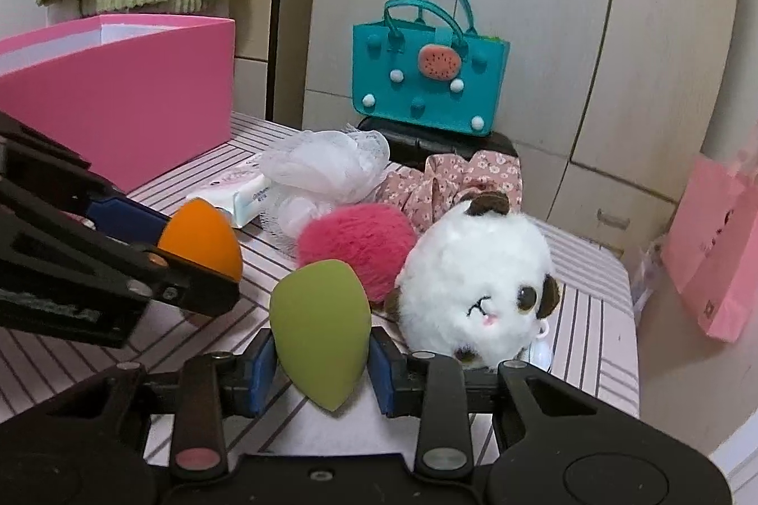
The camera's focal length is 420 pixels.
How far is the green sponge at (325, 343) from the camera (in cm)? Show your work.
Actual span ≈ 5.2 cm
Endpoints: (306, 265), (342, 407)
Span in the image = √((342 - 306)² + (407 - 265)²) = 146 px
Depth = focal length × actual span / span in the image = 420 × 5.2 / 146 = 15.0 cm
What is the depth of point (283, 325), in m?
0.141
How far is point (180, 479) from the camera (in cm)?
5.2
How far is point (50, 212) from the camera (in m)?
0.100
